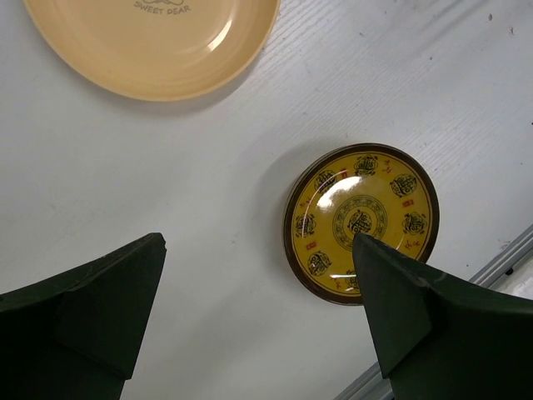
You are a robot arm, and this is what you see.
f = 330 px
Robot self-check: advance 10 inches in gripper direction; still short of the peach plate at (x=149, y=42)? no
Where does the peach plate at (x=149, y=42) sit laterally compared with the fingertips? (Unit: inches) Reply in plain English. For the fingers to line up with the peach plate at (x=149, y=42), the hand should shift 3.7 inches left.
Could you estimate how far the yellow plate at (x=358, y=212) is from the camera? (Unit: inches) Reply in plain English. The yellow plate at (x=358, y=212) lies at roughly 12.0 inches from the camera.
Lateral shift needed to align the end effector with the yellow plate at (x=358, y=212)? (Unit: inches) Reply in plain English. The left/right displacement of the yellow plate at (x=358, y=212) relative to the tool tip is 3.5 inches right.
